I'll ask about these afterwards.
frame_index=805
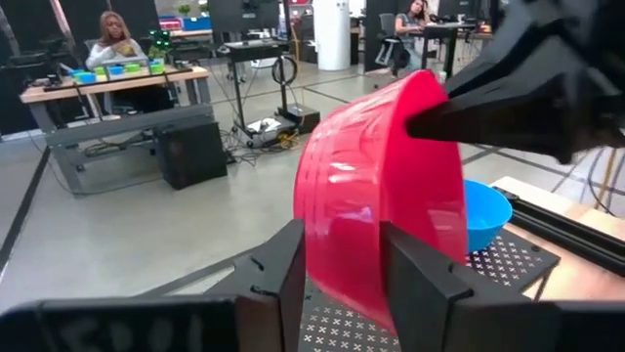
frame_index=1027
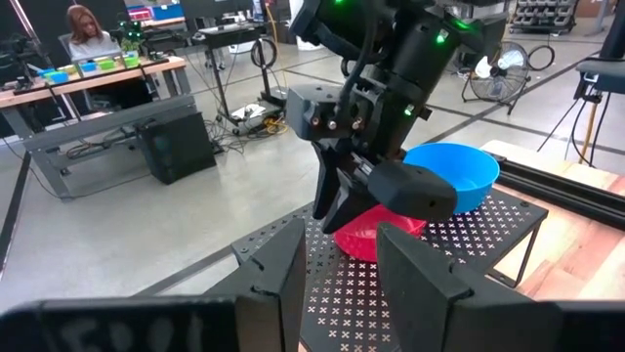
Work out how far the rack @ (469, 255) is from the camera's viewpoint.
~13 inches
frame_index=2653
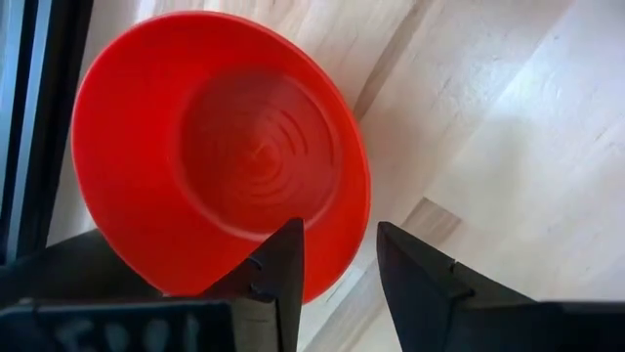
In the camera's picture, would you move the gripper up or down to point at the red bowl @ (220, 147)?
up
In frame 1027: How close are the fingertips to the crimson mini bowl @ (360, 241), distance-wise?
~9 inches
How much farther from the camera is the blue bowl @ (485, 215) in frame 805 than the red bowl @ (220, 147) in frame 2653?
10 inches
